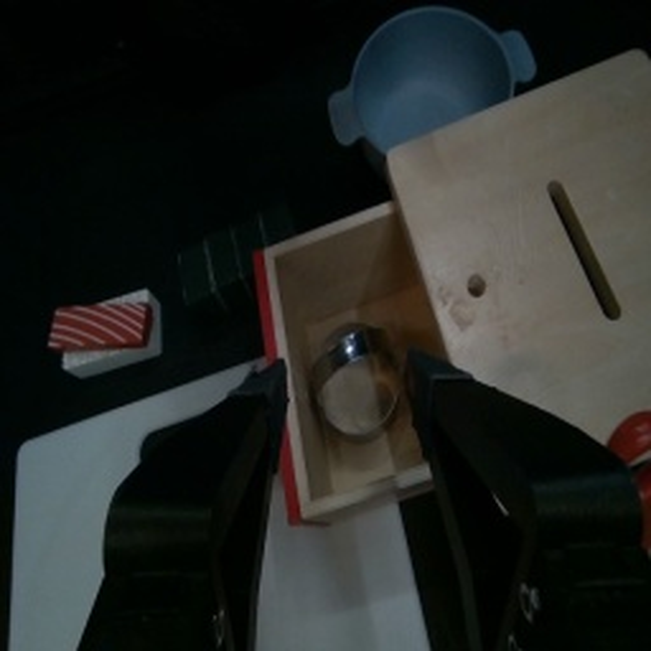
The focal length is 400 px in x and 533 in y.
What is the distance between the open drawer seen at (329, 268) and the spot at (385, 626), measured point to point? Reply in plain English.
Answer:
The actual distance between the open drawer seen at (329, 268) and the spot at (385, 626) is close to 17.8 centimetres.
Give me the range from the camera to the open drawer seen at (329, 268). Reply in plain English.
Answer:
From where the picture was taken, the open drawer seen at (329, 268) is about 26.2 centimetres away.
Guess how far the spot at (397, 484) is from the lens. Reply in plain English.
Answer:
The scene depth at the spot at (397, 484) is 19.0 centimetres.
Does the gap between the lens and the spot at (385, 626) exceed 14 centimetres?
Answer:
Yes
